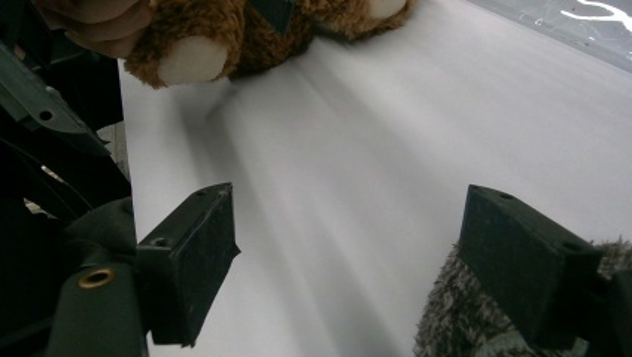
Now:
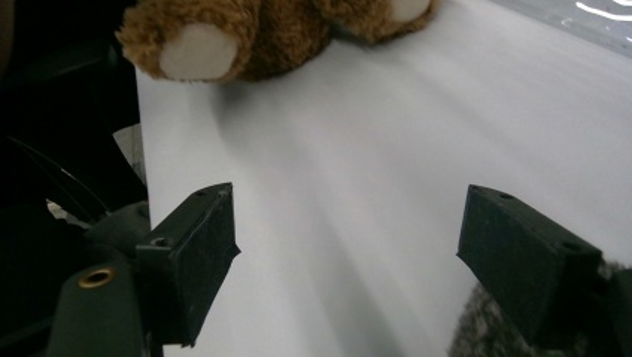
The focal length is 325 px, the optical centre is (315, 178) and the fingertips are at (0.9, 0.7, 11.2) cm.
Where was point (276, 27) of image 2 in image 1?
[258, 24]
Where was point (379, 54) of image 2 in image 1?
[359, 50]
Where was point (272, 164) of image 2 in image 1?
[258, 161]
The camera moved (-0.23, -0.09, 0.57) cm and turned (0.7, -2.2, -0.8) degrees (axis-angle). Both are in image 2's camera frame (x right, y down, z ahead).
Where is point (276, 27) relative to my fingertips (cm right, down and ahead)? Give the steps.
Match in image 1: (258, 24)
Lens distortion: small
Corrected for the turn = (258, 24) rotated by (-0.7, 2.2, 0.8) degrees = (273, 29)
Shift in x = 273 - 276 = -3 px, too small to triangulate
Estimated depth: about 25.4 cm
Right of the camera = (x - centre x) * depth / focal length = (276 - 315) * 25.4 / 325 = -3.0 cm
Down from the camera = (y - centre y) * depth / focal length = (27 - 178) * 25.4 / 325 = -11.8 cm
Offset = (right, down, depth) - fingertips = (-3.0, -11.8, 25.4) - (0.9, 0.7, 11.2) = (-3.9, -12.5, 14.2) cm
Between the fingers? no
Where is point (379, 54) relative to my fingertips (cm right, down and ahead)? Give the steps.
Match in image 1: (359, 50)
Lens distortion: small
Corrected for the turn = (359, 50) rotated by (-0.7, 2.2, 0.8) degrees = (373, 55)
Shift in x = 373 - 379 = -6 px, too small to triangulate
Estimated depth: about 25.1 cm
Right of the camera = (x - centre x) * depth / focal length = (379 - 315) * 25.1 / 325 = 4.9 cm
Down from the camera = (y - centre y) * depth / focal length = (54 - 178) * 25.1 / 325 = -9.6 cm
Offset = (right, down, depth) - fingertips = (4.9, -9.6, 25.1) - (0.9, 0.7, 11.2) = (4.0, -10.3, 13.9) cm
Between the fingers? no
